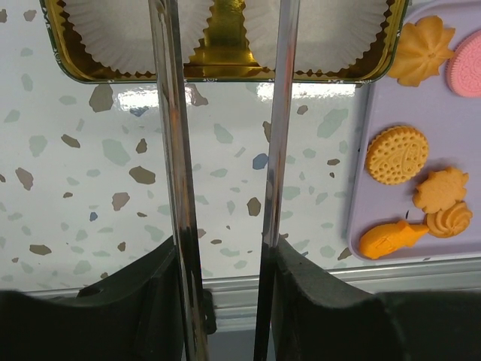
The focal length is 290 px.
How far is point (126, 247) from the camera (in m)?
0.279
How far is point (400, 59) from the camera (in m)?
0.191
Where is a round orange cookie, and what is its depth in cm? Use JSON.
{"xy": [398, 152], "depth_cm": 22.2}
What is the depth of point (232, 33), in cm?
16.4
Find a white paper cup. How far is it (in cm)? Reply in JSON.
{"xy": [338, 29], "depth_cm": 18.3}
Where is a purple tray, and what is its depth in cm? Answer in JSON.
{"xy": [448, 118], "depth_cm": 22.1}
